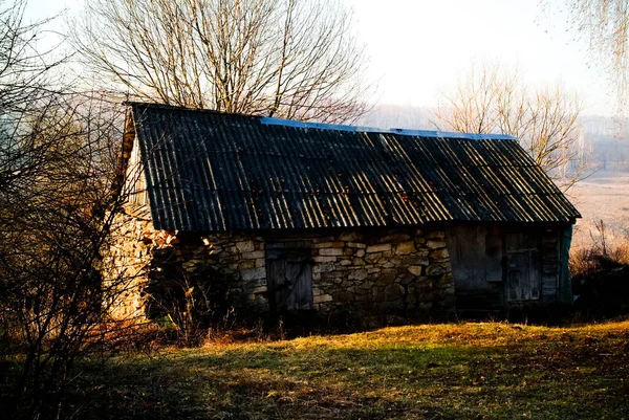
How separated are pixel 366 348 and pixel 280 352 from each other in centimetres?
120

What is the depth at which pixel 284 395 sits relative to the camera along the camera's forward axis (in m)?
4.97

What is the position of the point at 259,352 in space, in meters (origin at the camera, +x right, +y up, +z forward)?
(-0.71, -1.84, 6.84)

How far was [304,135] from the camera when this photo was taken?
465 inches

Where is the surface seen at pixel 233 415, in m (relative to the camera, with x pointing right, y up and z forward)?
(-0.67, -1.69, 4.34)

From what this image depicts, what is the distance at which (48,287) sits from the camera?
3406 millimetres

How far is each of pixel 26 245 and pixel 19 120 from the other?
1.06m

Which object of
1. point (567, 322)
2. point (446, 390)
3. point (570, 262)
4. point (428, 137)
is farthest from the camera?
point (570, 262)

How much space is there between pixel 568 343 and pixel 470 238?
3.87m

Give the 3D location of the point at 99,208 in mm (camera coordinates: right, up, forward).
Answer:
(-1451, 7, 3562)

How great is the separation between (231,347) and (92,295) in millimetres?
4257

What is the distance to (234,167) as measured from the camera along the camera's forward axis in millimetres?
10078

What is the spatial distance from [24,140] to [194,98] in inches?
505

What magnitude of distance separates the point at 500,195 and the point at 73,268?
997cm

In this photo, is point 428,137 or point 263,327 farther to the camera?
point 428,137

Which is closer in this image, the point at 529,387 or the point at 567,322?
the point at 529,387

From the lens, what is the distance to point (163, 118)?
10.5 meters

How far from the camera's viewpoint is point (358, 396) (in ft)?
16.5

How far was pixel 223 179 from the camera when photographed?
382 inches

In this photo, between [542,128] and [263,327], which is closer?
[263,327]

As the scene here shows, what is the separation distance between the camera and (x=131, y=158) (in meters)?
11.2

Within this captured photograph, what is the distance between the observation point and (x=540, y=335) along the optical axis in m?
7.99

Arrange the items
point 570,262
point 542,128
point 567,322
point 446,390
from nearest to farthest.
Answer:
point 446,390
point 567,322
point 570,262
point 542,128
